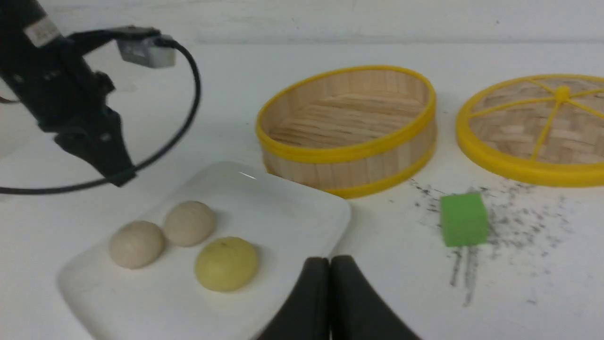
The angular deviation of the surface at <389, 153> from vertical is 4 degrees.
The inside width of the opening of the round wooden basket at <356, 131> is 209 millimeters.
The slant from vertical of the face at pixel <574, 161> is 79 degrees.
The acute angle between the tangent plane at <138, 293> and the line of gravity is 89 degrees.
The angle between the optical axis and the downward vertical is 57 degrees.
